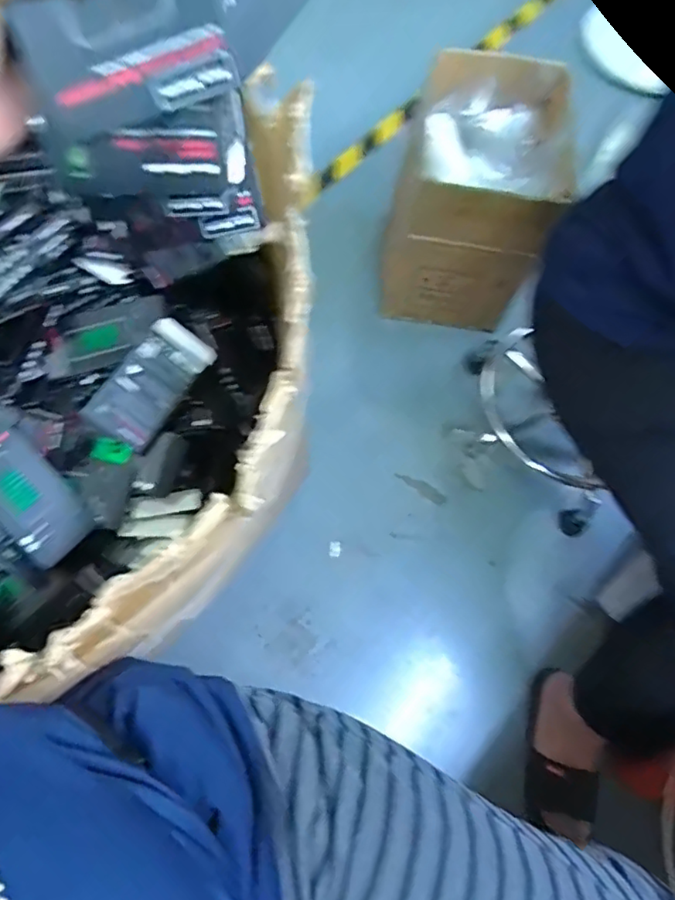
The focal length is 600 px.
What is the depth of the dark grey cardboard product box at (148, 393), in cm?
70.5
